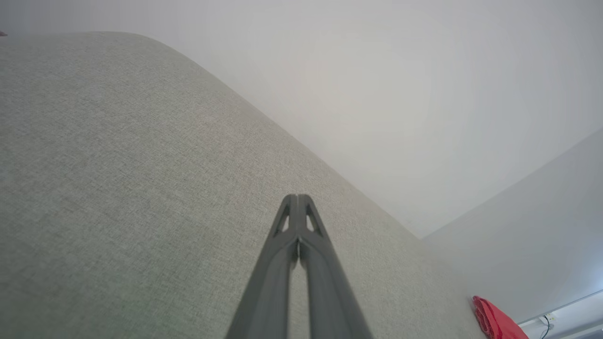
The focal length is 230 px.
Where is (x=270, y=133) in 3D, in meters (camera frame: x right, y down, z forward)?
(-0.055, -0.050, 0.404)

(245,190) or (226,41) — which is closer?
(245,190)

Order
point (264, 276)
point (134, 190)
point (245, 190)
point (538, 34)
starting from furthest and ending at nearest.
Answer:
point (538, 34) → point (245, 190) → point (134, 190) → point (264, 276)

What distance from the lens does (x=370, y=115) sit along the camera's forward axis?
645 mm

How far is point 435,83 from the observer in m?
0.590

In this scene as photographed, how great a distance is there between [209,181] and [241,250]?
78mm

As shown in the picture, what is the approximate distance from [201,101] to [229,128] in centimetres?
6.1

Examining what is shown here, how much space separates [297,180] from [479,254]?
941mm

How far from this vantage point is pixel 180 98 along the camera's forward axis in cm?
31.2

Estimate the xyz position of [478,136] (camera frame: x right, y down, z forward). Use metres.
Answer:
(0.502, -0.071, 0.651)

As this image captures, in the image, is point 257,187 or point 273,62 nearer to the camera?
point 257,187

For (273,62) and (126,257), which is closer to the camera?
(126,257)

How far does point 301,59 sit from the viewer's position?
590 millimetres

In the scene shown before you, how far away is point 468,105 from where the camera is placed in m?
0.611

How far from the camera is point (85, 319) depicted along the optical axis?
0.123 metres

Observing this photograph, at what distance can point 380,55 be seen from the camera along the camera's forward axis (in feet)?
1.866

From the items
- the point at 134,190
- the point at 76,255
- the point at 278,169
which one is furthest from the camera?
the point at 278,169

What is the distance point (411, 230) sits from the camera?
2.766 feet

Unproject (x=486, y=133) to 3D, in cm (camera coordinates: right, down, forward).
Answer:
(52.2, -8.0, 64.3)

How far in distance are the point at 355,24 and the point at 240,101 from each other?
334mm

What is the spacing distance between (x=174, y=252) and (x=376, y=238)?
12.00 inches

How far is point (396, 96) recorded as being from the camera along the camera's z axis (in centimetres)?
61.5

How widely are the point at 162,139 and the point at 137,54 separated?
7.47 inches
